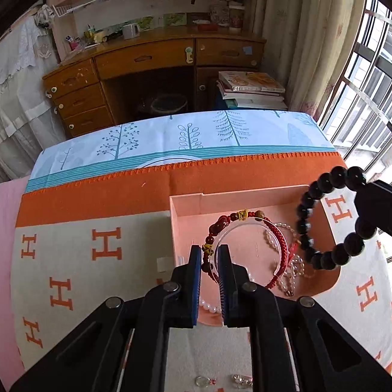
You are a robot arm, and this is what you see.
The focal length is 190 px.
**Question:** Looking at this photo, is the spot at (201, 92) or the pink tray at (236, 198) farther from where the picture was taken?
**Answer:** spot at (201, 92)

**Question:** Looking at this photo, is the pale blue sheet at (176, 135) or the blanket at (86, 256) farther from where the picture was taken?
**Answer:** pale blue sheet

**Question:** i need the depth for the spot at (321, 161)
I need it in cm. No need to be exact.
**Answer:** 28

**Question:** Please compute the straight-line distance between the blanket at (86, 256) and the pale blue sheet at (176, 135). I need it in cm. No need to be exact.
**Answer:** 24

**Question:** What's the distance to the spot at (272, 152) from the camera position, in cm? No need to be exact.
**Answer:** 29

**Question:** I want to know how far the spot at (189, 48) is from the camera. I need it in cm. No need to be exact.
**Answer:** 67

